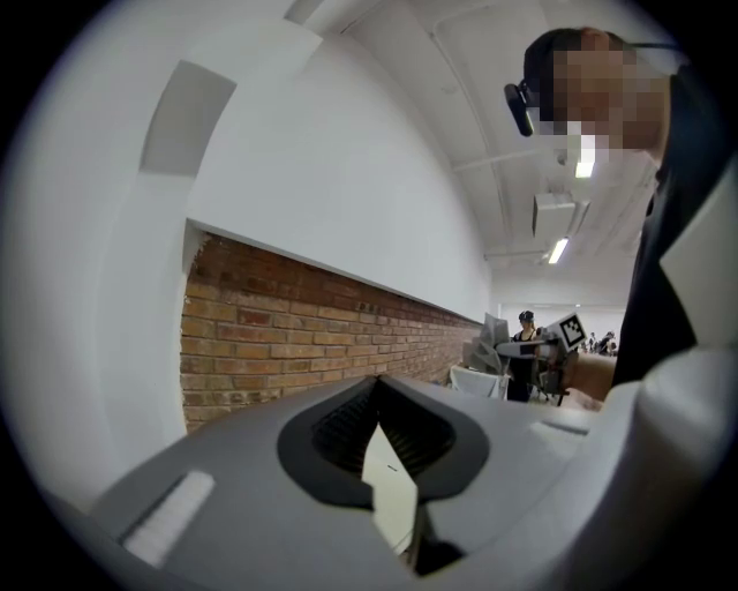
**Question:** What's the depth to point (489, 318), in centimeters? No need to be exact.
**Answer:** Looks like 32 cm.

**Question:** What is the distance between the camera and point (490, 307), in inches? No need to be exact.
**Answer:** About 149 in from the camera.

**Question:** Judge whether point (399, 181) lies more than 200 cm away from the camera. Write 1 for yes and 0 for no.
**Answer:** 0

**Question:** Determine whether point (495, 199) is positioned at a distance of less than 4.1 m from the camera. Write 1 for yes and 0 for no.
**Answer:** 1

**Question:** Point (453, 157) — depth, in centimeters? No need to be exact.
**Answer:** Estimated at 154 cm.

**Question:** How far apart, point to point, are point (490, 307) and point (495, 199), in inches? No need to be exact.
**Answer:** I get 109 in.

